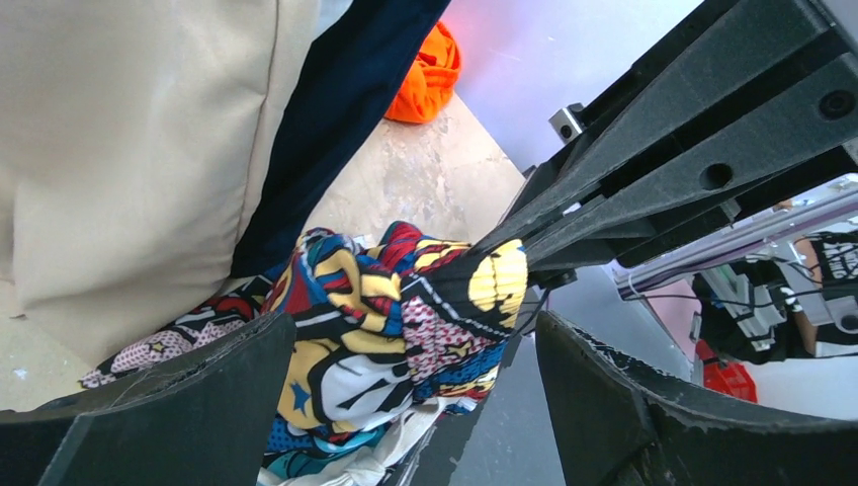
Is the beige garment at column 197, row 70 still farther away than 0.04 metres along the line the tool tip is pointing?
yes
Compute the lateral displacement of the beige garment at column 197, row 70 from the center of the fingertips. [meters] No need to be exact.
left by 0.07 metres
